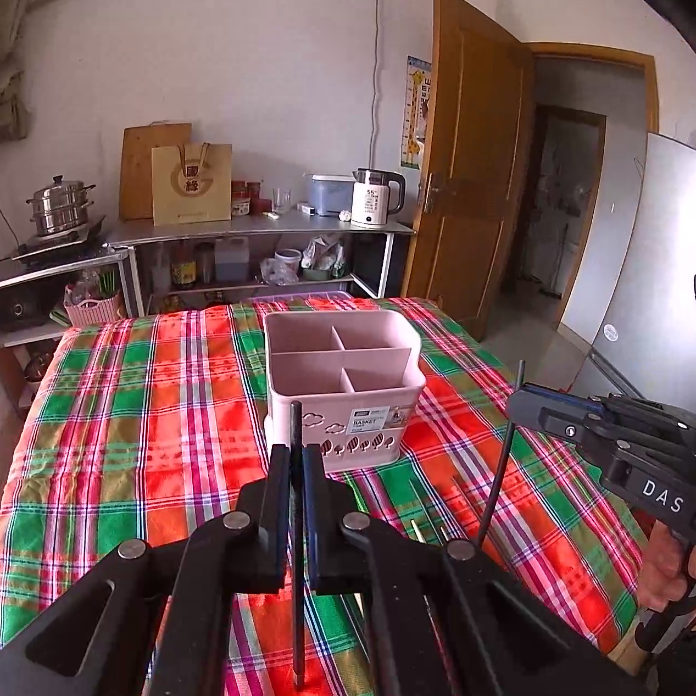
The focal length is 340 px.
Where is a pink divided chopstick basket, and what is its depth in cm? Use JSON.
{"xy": [341, 382], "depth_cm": 32.8}
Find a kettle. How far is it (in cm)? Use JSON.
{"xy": [373, 195], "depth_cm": 114.7}
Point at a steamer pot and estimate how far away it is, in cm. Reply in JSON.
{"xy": [60, 206], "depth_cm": 91.7}
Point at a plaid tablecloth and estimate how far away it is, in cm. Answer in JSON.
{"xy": [149, 421], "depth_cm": 38.4}
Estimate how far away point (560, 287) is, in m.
2.991
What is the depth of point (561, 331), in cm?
227.4
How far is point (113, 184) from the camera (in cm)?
119.3
